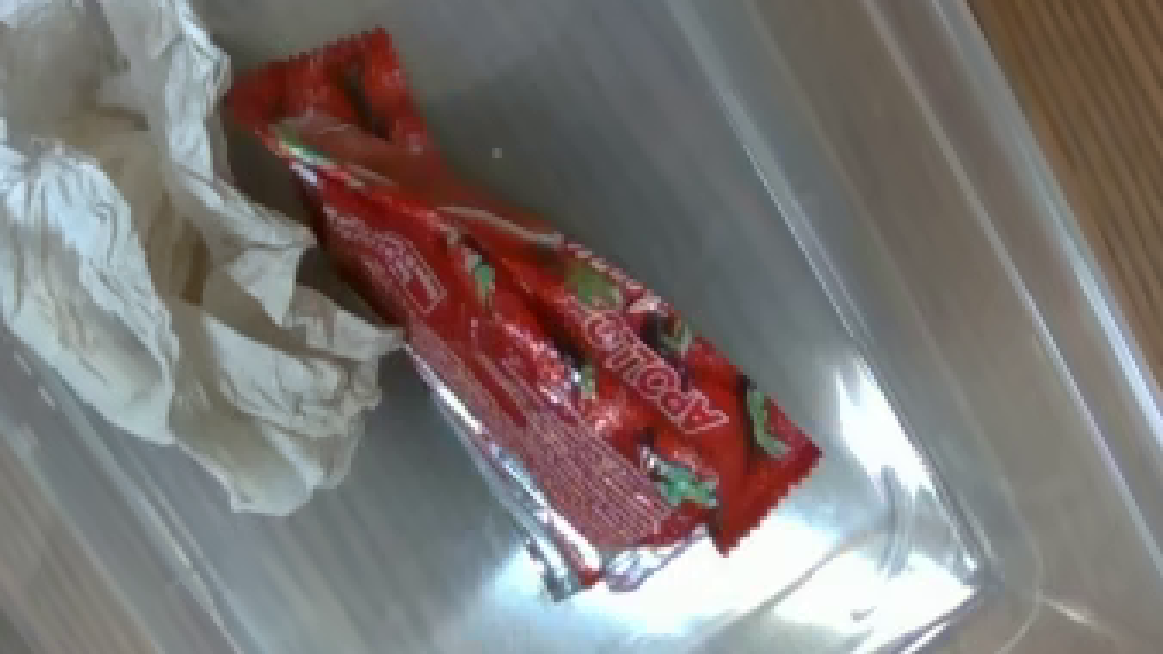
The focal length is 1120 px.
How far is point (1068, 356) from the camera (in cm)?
27.3
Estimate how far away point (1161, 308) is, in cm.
27.3
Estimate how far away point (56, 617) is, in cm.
27.2
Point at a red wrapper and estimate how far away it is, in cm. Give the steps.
Location: (641, 452)
Endpoints: (246, 78), (704, 535)
Apparent size = √((704 - 246)² + (535 - 78)²) = 647 px
Real size ≈ 13.0 cm
Depth = focal length × real size / apparent size = 1120 × 13.0 / 647 = 22.5 cm
